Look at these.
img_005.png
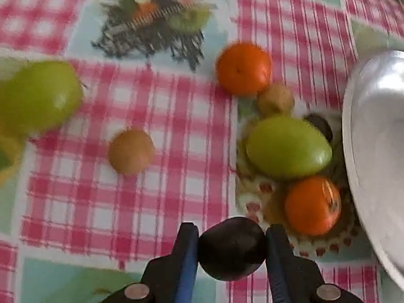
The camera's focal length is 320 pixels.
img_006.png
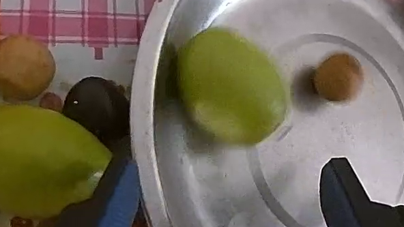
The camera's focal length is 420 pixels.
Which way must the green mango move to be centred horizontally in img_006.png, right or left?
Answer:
right
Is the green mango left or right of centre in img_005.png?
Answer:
right
